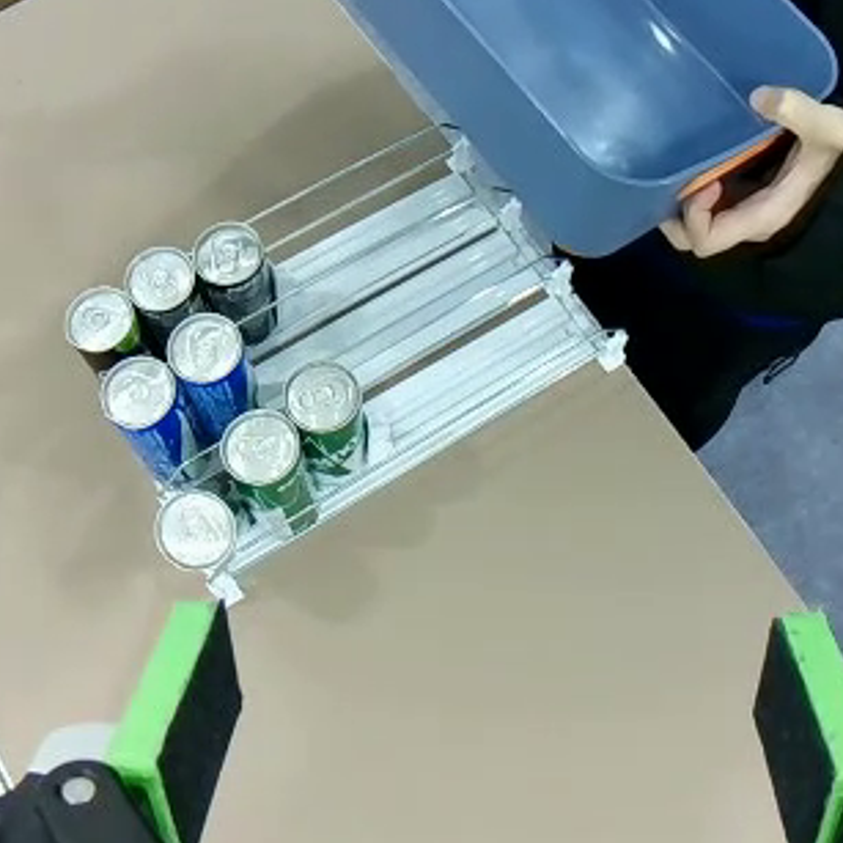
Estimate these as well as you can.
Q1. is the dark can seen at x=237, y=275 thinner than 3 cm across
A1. no

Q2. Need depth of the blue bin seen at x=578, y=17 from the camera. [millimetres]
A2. Looks like 646 mm.

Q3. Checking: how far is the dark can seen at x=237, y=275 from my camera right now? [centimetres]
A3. Approximately 68.9 cm.

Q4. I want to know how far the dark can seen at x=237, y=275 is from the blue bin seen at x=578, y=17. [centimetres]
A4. About 30.0 cm apart.

